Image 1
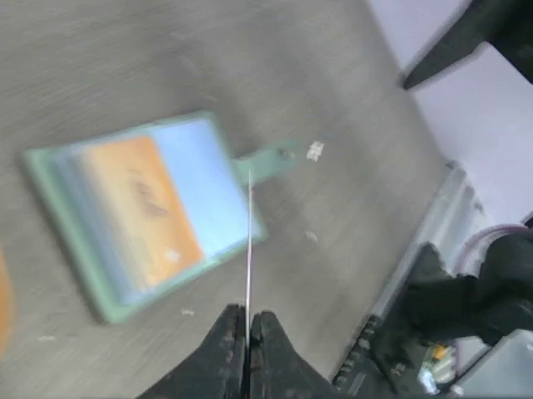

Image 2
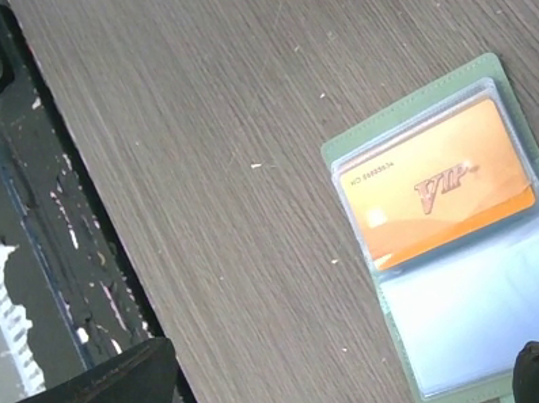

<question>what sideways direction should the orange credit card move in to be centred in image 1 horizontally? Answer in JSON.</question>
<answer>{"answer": "right"}</answer>
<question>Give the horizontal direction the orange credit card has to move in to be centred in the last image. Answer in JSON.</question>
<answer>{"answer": "left"}</answer>
